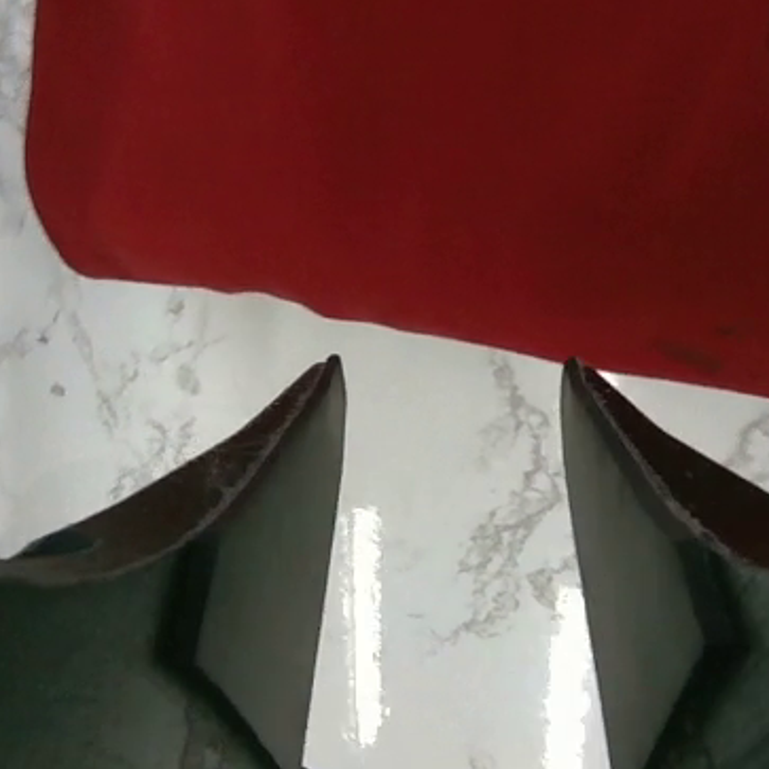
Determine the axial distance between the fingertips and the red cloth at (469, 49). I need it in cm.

7.4

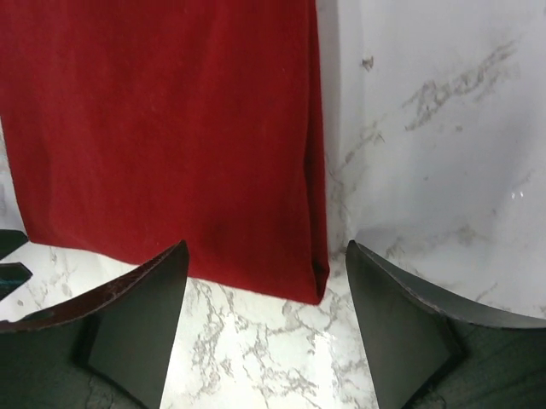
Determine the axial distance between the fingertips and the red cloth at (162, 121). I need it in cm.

6.0

